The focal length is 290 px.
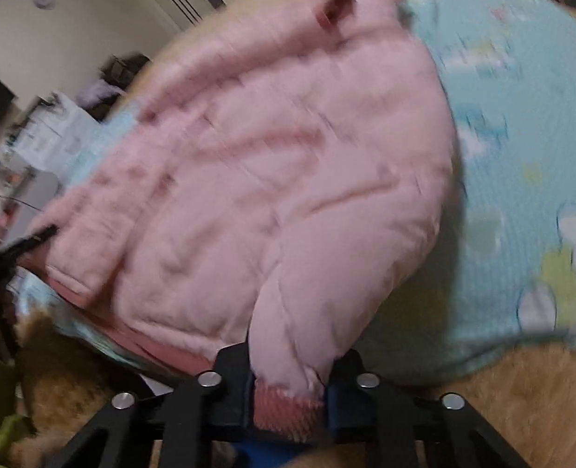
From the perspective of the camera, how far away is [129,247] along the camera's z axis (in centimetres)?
25.1

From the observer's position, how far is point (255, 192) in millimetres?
200

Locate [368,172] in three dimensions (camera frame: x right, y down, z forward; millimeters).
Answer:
(43, -33, 145)

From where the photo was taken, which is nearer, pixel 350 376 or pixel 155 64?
pixel 350 376

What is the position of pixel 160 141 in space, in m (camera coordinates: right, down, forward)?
(-0.182, -0.135, 0.368)

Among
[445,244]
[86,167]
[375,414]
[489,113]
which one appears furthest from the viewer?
[86,167]

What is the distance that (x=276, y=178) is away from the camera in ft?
0.65

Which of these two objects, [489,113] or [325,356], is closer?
[325,356]

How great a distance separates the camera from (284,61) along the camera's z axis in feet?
1.10

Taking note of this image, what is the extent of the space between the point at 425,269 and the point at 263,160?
0.467 ft

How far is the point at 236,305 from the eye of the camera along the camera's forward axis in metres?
0.17

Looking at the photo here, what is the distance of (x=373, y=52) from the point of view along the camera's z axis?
0.24 m

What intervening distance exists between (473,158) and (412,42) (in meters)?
0.17

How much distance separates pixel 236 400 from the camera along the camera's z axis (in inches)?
2.73

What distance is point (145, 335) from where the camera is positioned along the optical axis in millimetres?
206

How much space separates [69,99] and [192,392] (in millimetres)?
2106

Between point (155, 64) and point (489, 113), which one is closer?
point (489, 113)

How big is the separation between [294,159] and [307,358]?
0.494 ft

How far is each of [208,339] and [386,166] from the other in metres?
0.16

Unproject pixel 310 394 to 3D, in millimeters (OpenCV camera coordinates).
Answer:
(7, 48, 77)

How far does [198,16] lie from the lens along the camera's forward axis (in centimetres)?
237.5

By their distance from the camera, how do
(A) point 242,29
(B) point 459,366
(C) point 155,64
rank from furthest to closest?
1. (C) point 155,64
2. (A) point 242,29
3. (B) point 459,366

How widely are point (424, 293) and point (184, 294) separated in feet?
0.52
